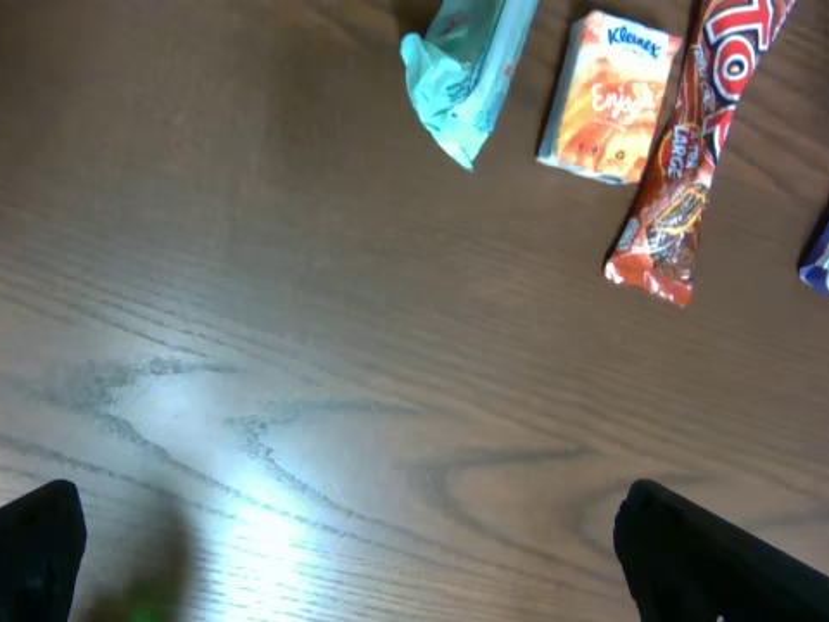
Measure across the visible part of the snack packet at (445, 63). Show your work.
Real span ≈ 5.5 cm
Edge pixels: (401, 48), (509, 86)
Span in pixels = √((509 - 401)² + (86 - 48)²) = 114 px
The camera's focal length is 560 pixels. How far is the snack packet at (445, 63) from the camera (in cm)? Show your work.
Depth = focal length × real span / span in pixels = 560 × 5.5 / 114 = 27.0 cm
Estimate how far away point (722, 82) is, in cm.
28.3
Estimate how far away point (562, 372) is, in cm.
33.4
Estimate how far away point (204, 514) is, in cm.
32.3
